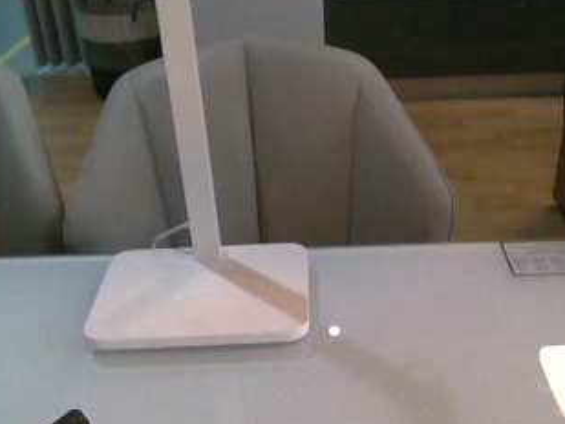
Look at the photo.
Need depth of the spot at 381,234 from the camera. The depth is 100.4 centimetres.
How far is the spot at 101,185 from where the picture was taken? 94.0 centimetres, roughly.
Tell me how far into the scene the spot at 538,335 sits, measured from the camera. The camera is 70.4 centimetres from the spot at 538,335.
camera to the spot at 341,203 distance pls The camera is 102.0 centimetres from the spot at 341,203.
